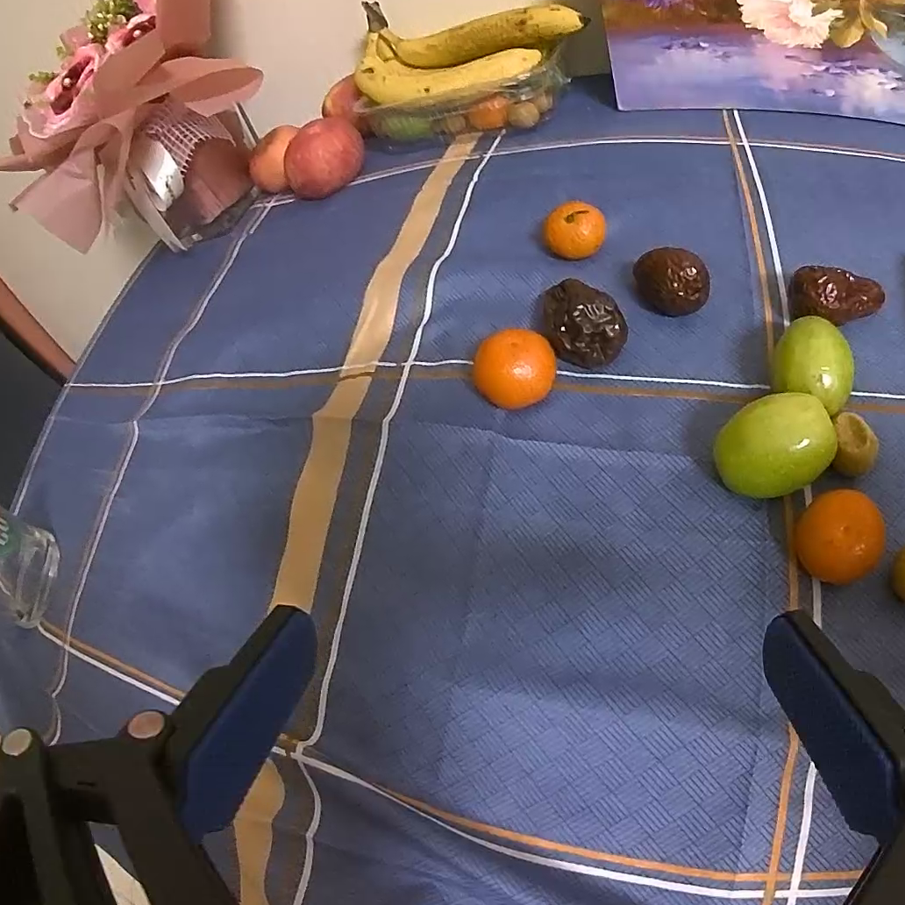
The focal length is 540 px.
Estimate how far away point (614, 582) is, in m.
0.203
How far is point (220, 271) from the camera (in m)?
0.400
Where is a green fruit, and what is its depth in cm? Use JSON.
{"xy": [777, 445], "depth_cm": 18.4}
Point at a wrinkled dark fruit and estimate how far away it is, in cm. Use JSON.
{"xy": [587, 326], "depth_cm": 23.9}
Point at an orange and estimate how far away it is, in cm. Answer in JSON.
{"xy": [840, 532], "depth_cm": 16.7}
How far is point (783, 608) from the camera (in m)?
0.183
